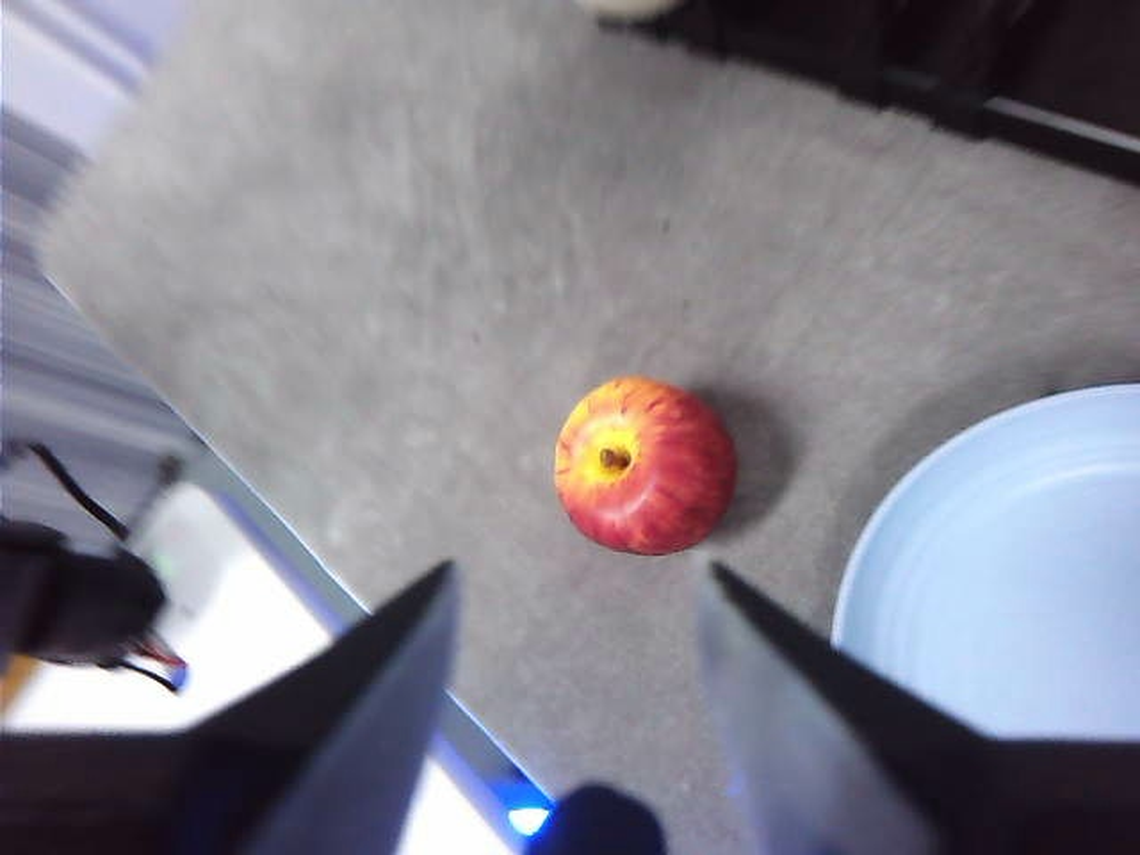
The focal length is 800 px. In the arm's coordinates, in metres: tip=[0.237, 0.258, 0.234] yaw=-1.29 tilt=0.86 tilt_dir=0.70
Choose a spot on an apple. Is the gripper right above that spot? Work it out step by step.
Apple: at (645, 464)
Where the gripper would land: (814, 685)
Offset right in the picture ≈ -0.044 m
Offset up in the picture ≈ 0.077 m
Picture right, in the arm's axes = (cos(yaw), sin(yaw)) = (cos(-1.29), sin(-1.29)) = (0.277, -0.961)
Picture up, in the arm's axes = (-sin(yaw), cos(yaw)) = (0.961, 0.277)
Move = offset right × picture right + offset up × picture up = -0.044 × (0.277, -0.961) + 0.077 × (0.961, 0.277) = (0.062, 0.064) m
Target = tip + move = (0.237, 0.258) + (0.062, 0.064) = (0.299, 0.322) m
Length of the move = √(0.062² + 0.064²) = 0.089 m
Lined up (within 0.02 m)? 0.089 ≥ 0.02, so no
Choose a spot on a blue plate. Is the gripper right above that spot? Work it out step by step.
Blue plate: at (1016, 570)
Where the gripper would land: (814, 685)
Offset right in the picture ≈ 0.078 m
Offset up in the picture ≈ 0.038 m
Picture right, in the arm's axes = (cos(yaw), sin(yaw)) = (cos(-1.29), sin(-1.29)) = (0.277, -0.961)
Picture up, in the arm's axes = (-sin(yaw), cos(yaw)) = (0.961, 0.277)
Move = offset right × picture right + offset up × picture up = 0.078 × (0.277, -0.961) + 0.038 × (0.961, 0.277) = (0.058, -0.064) m
Target = tip + move = (0.237, 0.258) + (0.058, -0.064) = (0.295, 0.194) m
Length of the move = √(0.058² + (-0.064)²) = 0.086 m
Lined up (within 0.02 m)? 0.086 ≥ 0.02, so no
